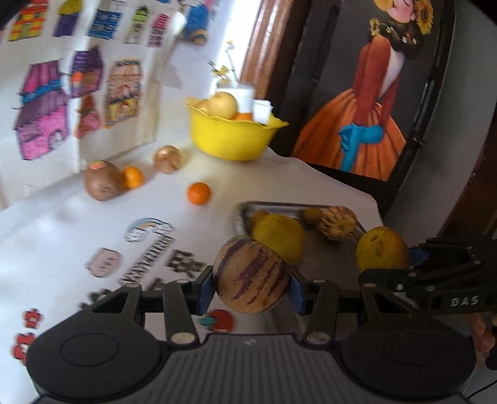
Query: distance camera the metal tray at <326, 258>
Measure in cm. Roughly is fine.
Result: About 28 centimetres
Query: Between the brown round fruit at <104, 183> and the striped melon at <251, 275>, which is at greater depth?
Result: The brown round fruit
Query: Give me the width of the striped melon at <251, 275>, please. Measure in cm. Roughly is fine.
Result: About 5 centimetres
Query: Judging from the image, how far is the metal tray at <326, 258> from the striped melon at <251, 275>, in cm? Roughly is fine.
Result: About 19 centimetres
